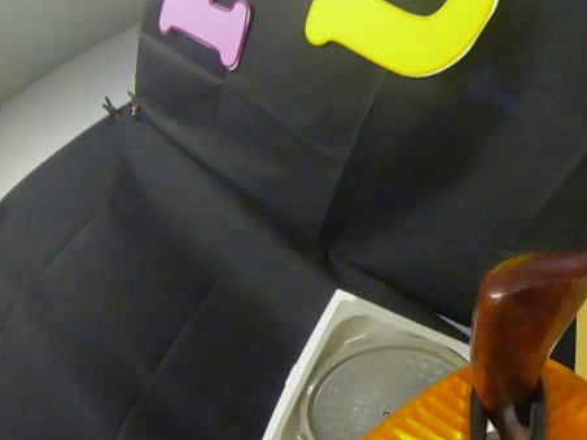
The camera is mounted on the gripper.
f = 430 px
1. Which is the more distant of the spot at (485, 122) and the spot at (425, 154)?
the spot at (425, 154)
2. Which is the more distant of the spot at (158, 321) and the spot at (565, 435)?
the spot at (158, 321)
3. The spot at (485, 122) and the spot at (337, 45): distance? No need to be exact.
301mm
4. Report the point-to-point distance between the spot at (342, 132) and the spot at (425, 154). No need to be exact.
167mm
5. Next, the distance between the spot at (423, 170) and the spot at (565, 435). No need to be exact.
693mm
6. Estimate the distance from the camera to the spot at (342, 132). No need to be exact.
775mm
